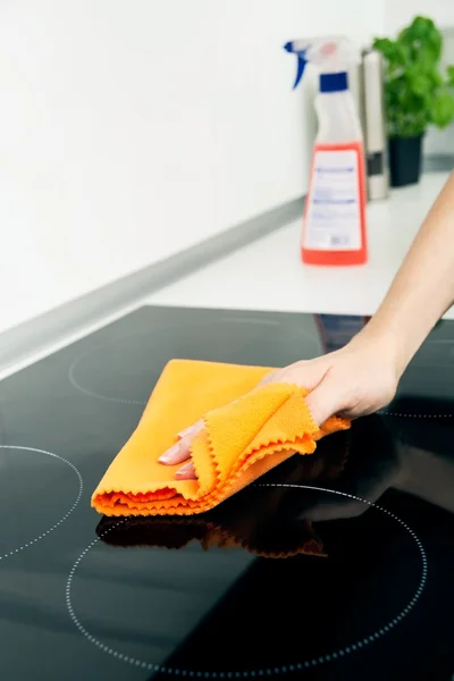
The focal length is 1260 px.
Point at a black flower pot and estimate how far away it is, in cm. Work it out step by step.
Location: (405, 160)
Opposite edges: (402, 186), (408, 137)
Span in pixels = sqrt((408 - 402)**2 + (186 - 137)**2) = 49 px
True span ~ 7.5 cm
Distance from the camera = focal length * true span / span in pixels = 1260 * 7.5 / 49 = 192.9 cm
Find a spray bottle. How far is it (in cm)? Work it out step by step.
Location: (333, 160)
Opposite edges: (328, 38), (339, 265)
Span in pixels = sqrt((339 - 328)**2 + (265 - 38)**2) = 227 px
True span ~ 25.9 cm
Distance from the camera = focal length * true span / span in pixels = 1260 * 25.9 / 227 = 143.8 cm
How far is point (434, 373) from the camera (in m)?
1.102
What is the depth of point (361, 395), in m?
0.986
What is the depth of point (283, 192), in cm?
171.7
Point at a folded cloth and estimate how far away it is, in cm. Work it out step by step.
Location: (217, 446)
Opposite edges: (92, 496), (305, 392)
Span in pixels = sqrt((305 - 92)**2 + (496 - 392)**2) = 237 px
True span ~ 17.2 cm
Distance from the camera = focal length * true span / span in pixels = 1260 * 17.2 / 237 = 91.4 cm
